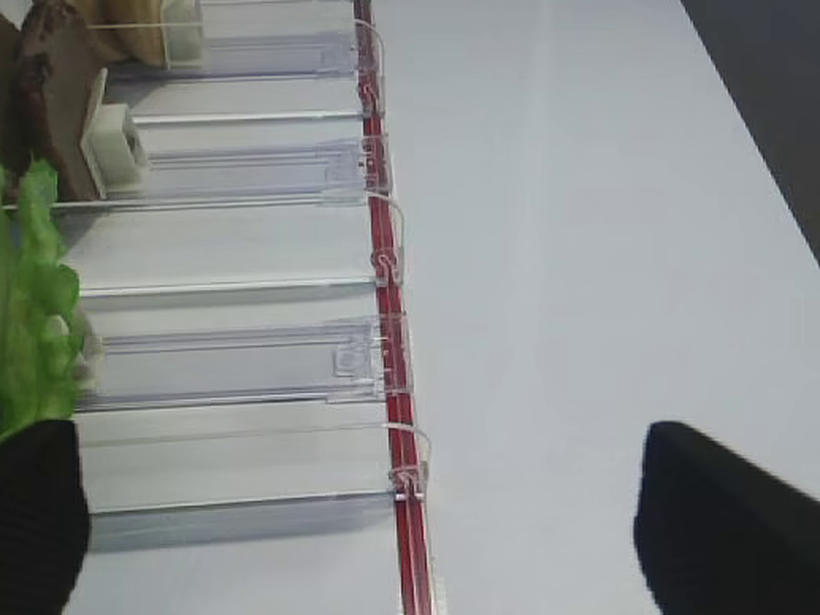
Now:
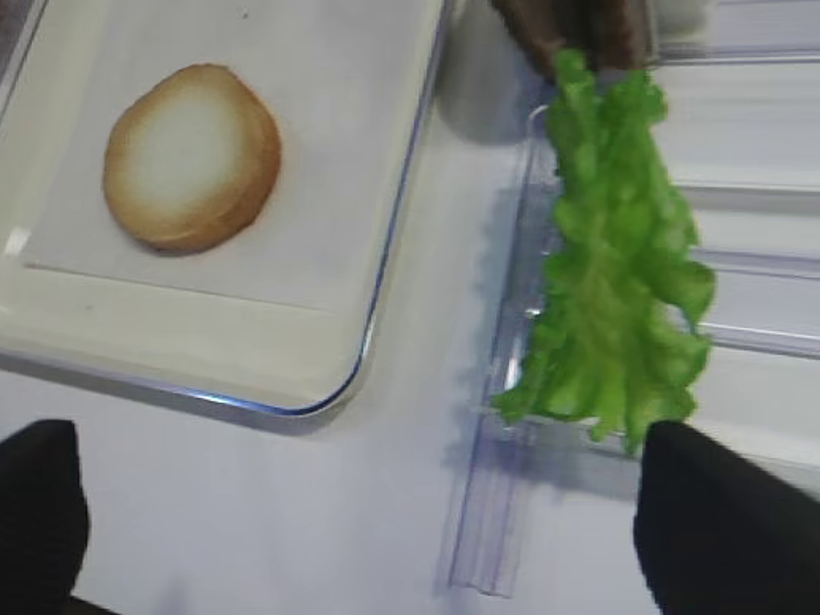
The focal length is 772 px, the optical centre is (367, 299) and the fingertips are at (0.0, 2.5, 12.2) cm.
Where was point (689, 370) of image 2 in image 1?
[68, 360]
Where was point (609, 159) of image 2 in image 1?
[15, 219]
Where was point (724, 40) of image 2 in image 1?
[158, 190]
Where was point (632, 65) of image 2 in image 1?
[73, 195]
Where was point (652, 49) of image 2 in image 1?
[99, 194]
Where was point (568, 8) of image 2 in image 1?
[14, 148]
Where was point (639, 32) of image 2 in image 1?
[75, 168]
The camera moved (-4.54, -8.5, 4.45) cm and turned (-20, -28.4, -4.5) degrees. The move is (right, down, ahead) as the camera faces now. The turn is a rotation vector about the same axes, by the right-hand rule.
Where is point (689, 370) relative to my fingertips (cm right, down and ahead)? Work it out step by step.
Match in image 1: (68, 360)
Lens distortion: small
Without the rotation = (68, 360) rotated by (20, 28.4, 4.5) degrees = (472, 76)
Parallax in y = 76 − 370 = -294 px
Pixels from centre = 76 − 299 = -223 px
Depth = (focal length × move down − pixels from centre × move ahead) / parallax = (772 × (-8.5) − (-223) × 4.45) / (-294) = (-6562 − (-992.35)) / (-294) = -5569.65 / (-294) = 18.9 cm
Right of the camera = (x − centre x) × depth / focal length = (689 − 367) × 18.9 / 772 = 7.9 cm
Down from the camera = (y − centre y) × depth / focal length = (370 − 299) × 18.9 / 772 = 1.7 cm
Offset = (right, down, depth) − fingertips = (7.9, 1.7, 18.9) − (0.0, 2.5, 12.2) = (7.9, -0.8, 6.7) cm
Between the fingers? no
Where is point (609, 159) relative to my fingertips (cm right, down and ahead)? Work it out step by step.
Match in image 1: (15, 219)
Lens distortion: small
Without the rotation = (15, 219) rotated by (20, 28.4, 4.5) degrees = (427, -73)
Parallax in y = -73 − 159 = -232 px
Pixels from centre = -73 − 299 = -372 px
Depth = (focal length × move down − pixels from centre × move ahead) / parallax = (772 × (-8.5) − (-372) × 4.45) / (-232) = (-6562 − (-1655.4)) / (-232) = -4906.6 / (-232) = 21.1 cm
Right of the camera = (x − centre x) × depth / focal length = (609 − 367) × 21.1 / 772 = 6.6 cm
Down from the camera = (y − centre y) × depth / focal length = (159 − 299) × 21.1 / 772 = -3.8 cm
Offset = (right, down, depth) − fingertips = (6.6, -3.8, 21.1) − (0.0, 2.5, 12.2) = (6.6, -6.3, 8.9) cm
Between the fingers? no
